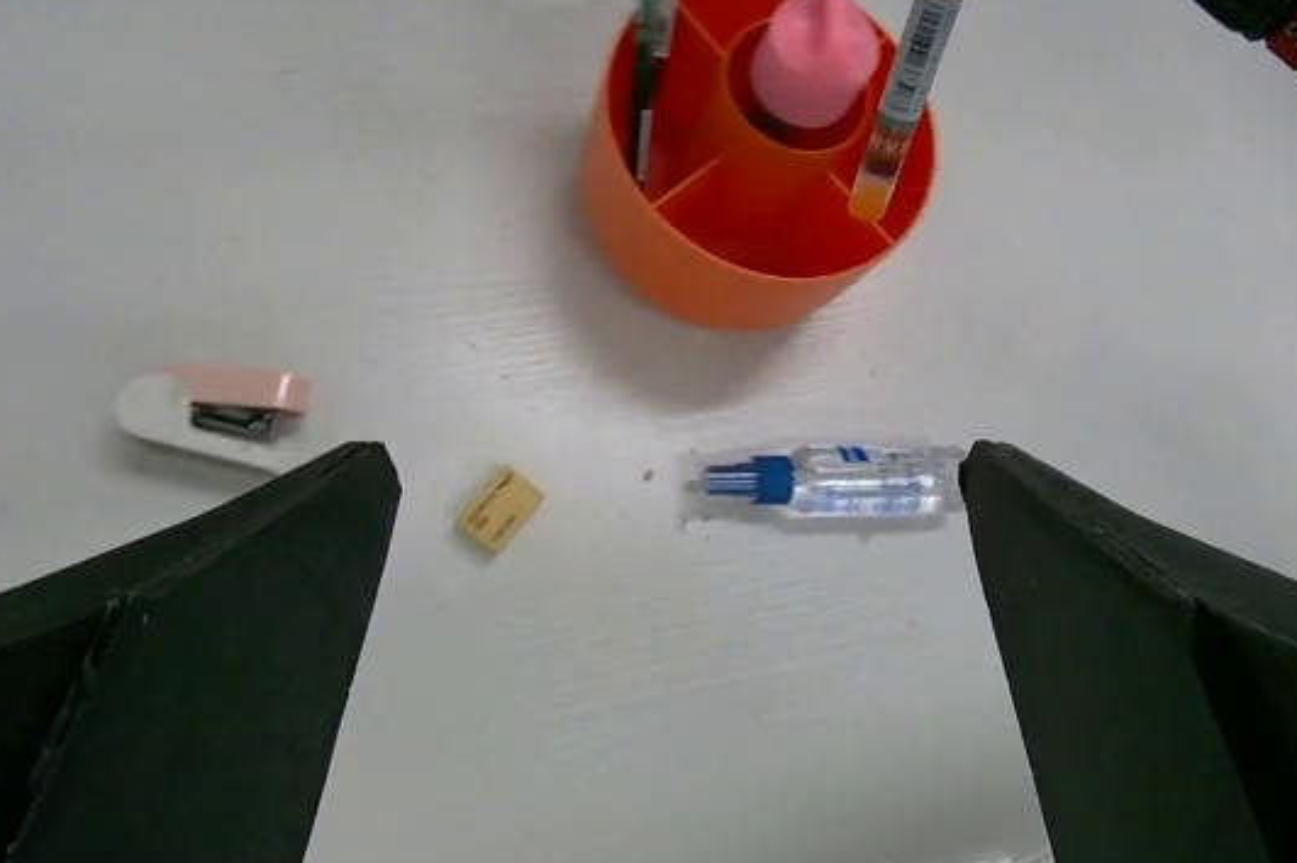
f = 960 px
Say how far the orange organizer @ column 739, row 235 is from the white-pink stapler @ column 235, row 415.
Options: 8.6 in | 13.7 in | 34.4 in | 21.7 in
8.6 in
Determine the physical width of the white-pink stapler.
1.4 in
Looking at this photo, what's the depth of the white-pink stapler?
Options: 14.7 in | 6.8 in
14.7 in
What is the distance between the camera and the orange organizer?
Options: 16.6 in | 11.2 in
16.6 in
